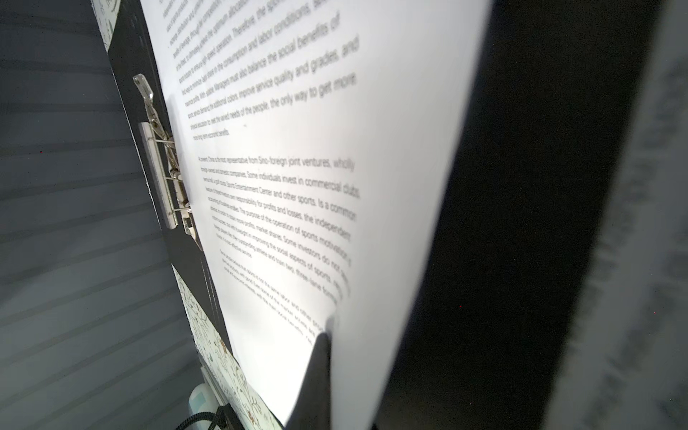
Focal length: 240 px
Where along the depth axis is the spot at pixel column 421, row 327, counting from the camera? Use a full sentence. The camera depth at the spot at pixel column 421, row 327 is 6.3 centimetres.
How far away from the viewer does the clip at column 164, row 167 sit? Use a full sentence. The camera depth at the clip at column 164, row 167 is 17.7 centimetres.
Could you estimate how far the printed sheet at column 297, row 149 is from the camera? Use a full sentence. From the lens, the printed sheet at column 297, row 149 is about 8.0 centimetres away.
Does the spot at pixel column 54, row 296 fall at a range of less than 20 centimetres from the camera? nope
